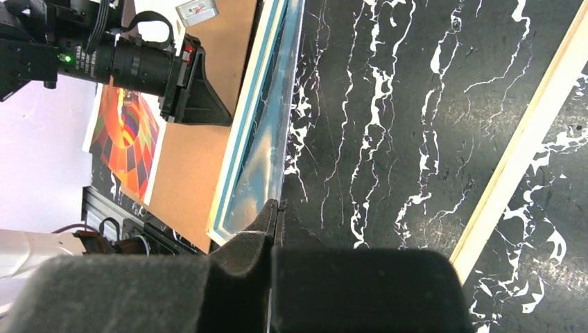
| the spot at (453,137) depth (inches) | 11.4 |
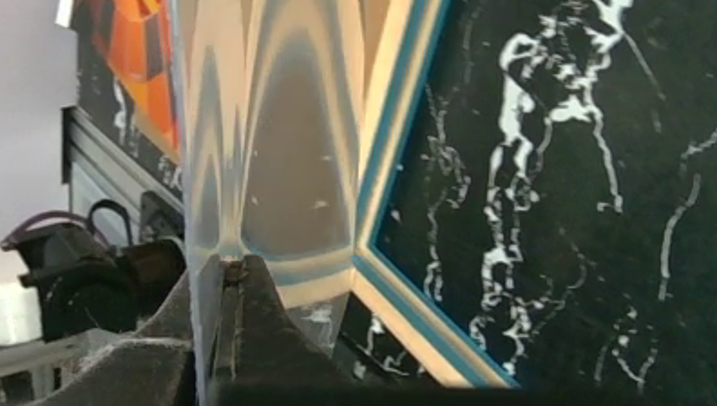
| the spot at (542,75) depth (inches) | 14.2 |
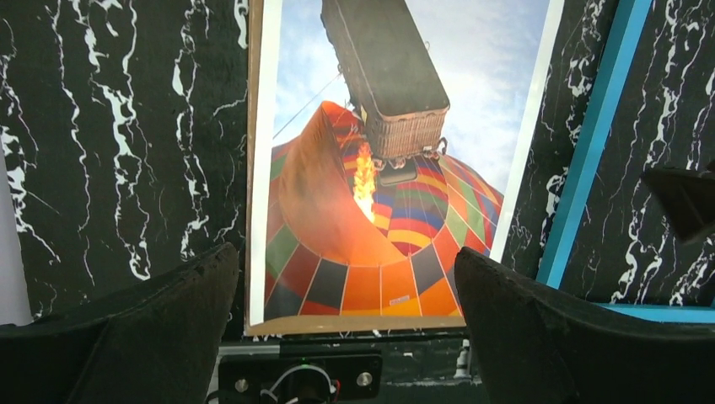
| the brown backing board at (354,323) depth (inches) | 17.1 |
